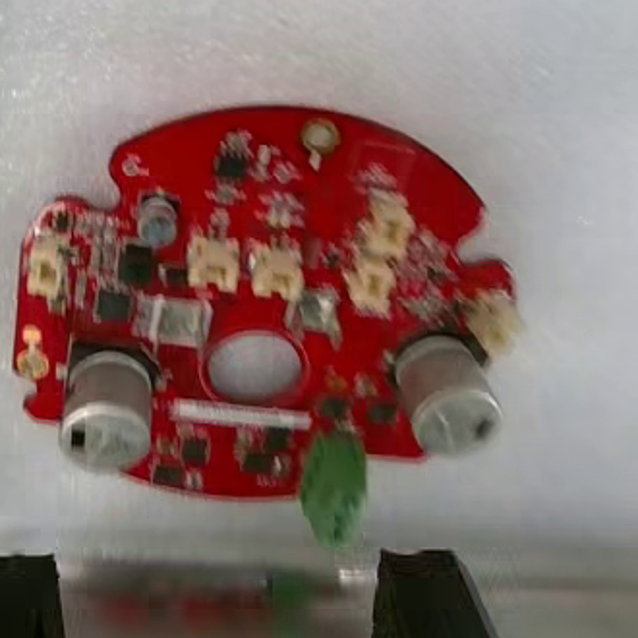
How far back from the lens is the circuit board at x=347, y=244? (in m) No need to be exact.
0.13

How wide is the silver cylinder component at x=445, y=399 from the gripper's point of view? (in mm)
15

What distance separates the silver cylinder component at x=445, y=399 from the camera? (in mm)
136

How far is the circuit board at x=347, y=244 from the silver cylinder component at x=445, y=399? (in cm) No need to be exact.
3

